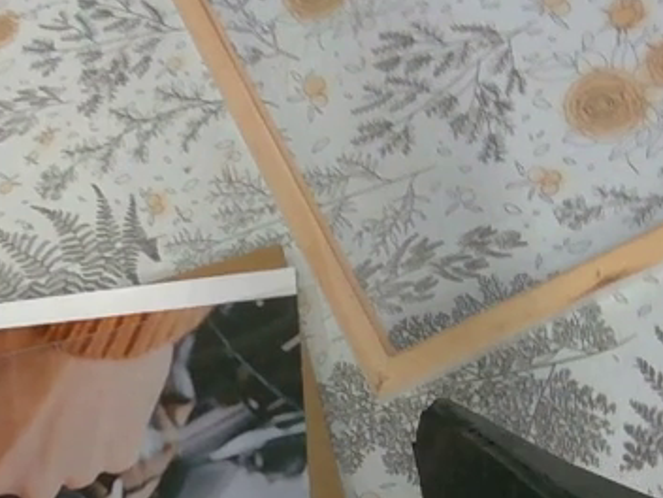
- What is the depth value of pixel (471,148) in inches? Number only.
= 18.5
- What is the depth value of pixel (588,246) in inches? Number only.
= 17.5
- What is the depth value of pixel (500,8) in inches? Number only.
= 19.6
- What is the depth value of pixel (598,215) in inches? Number only.
= 17.6
- What is the depth value of pixel (373,153) in inches? Number only.
= 18.8
